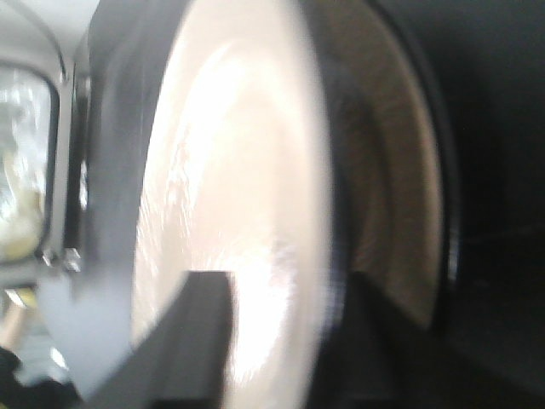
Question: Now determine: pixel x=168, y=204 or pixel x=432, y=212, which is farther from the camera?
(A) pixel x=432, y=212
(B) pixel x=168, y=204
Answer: (B)

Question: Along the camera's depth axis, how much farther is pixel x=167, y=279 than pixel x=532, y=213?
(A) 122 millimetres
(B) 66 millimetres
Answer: (A)

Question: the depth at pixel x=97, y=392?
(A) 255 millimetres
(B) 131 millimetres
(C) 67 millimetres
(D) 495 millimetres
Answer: (C)

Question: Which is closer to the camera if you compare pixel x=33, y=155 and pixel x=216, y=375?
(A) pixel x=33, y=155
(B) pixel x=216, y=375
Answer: (B)

